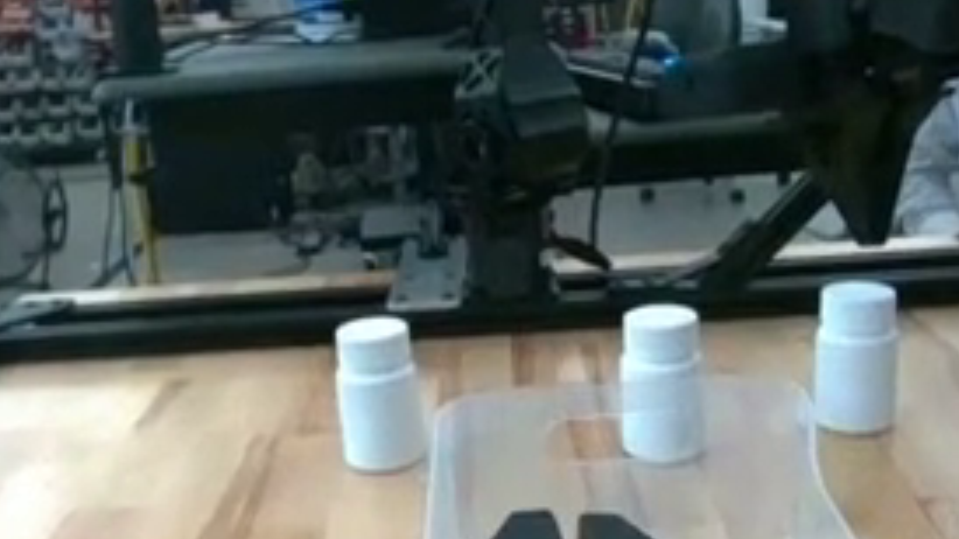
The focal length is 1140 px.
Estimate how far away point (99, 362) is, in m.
0.743
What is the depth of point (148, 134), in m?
1.008
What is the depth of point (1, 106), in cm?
369.3
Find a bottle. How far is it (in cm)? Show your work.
Location: (855, 348)
Endpoints: (857, 285), (857, 432)
Span in the image = 432 - 285 = 147 px
Real span ≈ 7.6 cm
Distance from the camera = focal length × real span / span in the image = 1140 × 7.6 / 147 = 58.9 cm
